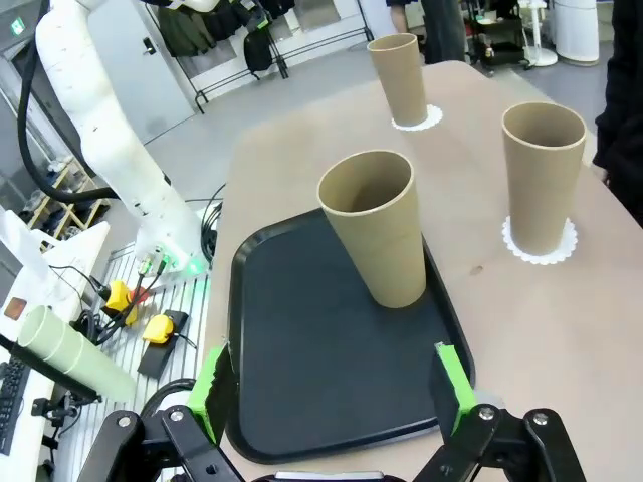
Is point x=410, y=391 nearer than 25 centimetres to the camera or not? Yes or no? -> No.
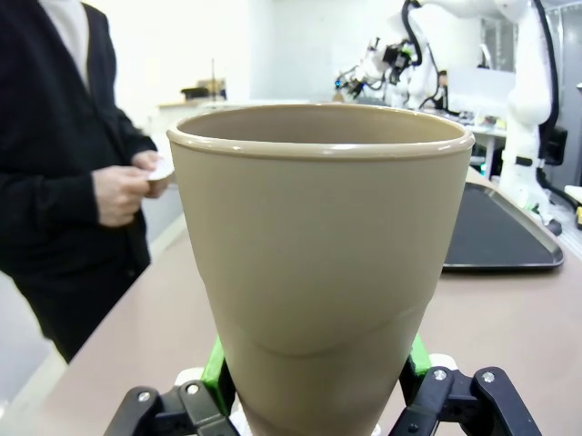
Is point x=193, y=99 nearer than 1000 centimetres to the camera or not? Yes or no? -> Yes.
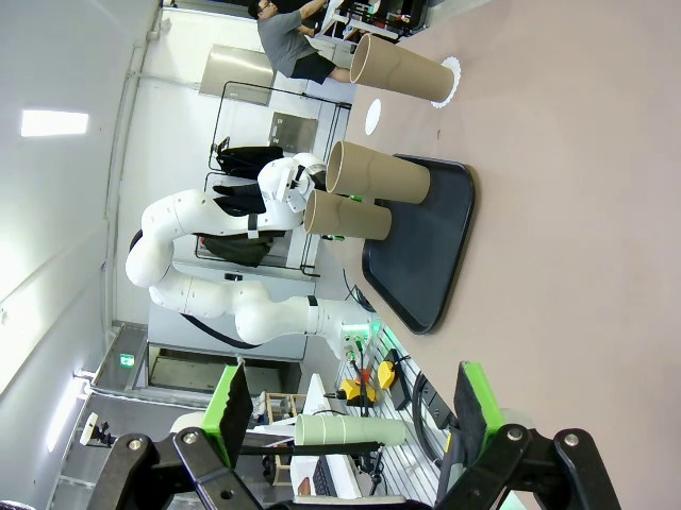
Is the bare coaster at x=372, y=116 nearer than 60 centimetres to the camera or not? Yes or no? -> No.
